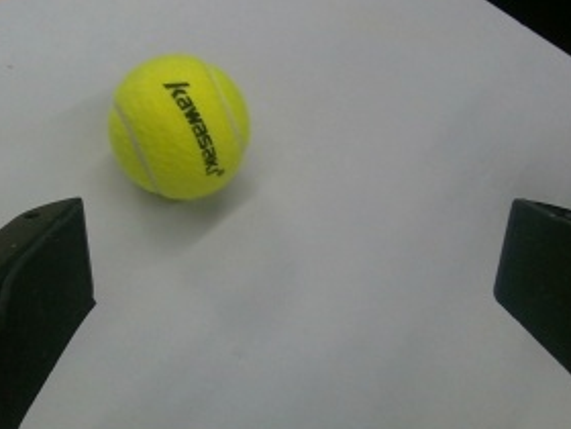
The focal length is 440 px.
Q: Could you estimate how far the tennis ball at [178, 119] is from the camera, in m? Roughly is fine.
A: 0.18 m
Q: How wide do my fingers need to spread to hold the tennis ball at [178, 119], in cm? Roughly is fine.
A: 6 cm
